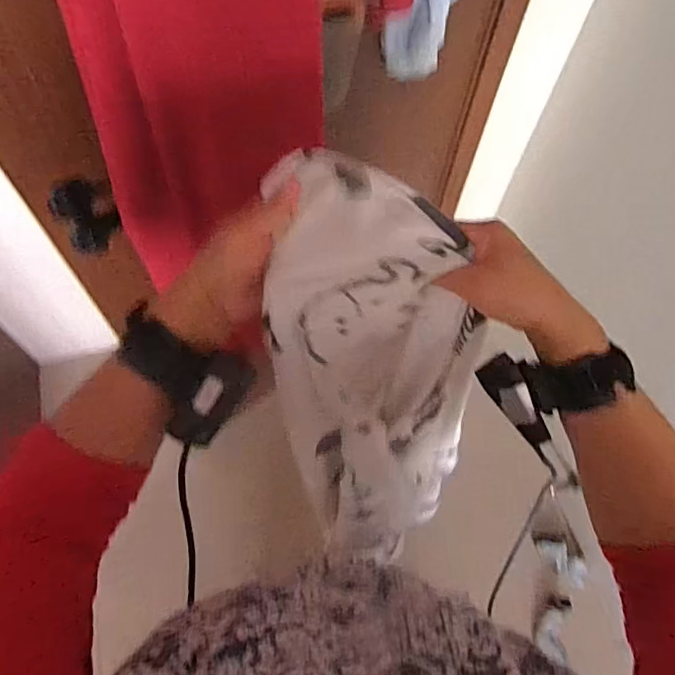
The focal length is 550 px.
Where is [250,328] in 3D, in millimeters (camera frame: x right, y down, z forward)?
(-64, -6, 405)

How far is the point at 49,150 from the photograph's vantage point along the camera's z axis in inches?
22.78

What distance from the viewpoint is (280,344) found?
401mm

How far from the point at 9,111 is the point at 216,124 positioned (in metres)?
0.205

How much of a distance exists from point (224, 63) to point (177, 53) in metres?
0.039

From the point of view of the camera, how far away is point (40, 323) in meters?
1.315

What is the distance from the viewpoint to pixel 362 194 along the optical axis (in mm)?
367

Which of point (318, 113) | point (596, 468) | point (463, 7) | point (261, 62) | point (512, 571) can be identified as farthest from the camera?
point (512, 571)

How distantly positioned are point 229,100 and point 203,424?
292mm

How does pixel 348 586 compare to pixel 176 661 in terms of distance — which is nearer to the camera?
pixel 176 661

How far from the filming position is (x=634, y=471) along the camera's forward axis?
14.89 inches

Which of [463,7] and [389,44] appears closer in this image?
[389,44]

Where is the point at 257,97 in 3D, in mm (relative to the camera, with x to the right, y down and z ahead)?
(-72, -214, 492)

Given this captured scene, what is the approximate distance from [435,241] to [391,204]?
39mm

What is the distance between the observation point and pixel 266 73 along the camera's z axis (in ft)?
1.546

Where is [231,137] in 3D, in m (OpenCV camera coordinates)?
(-0.101, -0.190, 0.524)

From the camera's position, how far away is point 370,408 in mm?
527

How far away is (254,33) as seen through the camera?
43.9 centimetres

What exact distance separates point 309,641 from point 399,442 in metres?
0.247

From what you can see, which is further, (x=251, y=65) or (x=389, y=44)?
(x=389, y=44)

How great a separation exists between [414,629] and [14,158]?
575 mm

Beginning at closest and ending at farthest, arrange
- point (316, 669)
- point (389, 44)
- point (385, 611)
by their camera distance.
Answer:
point (316, 669), point (385, 611), point (389, 44)

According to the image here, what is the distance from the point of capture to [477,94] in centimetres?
108.5
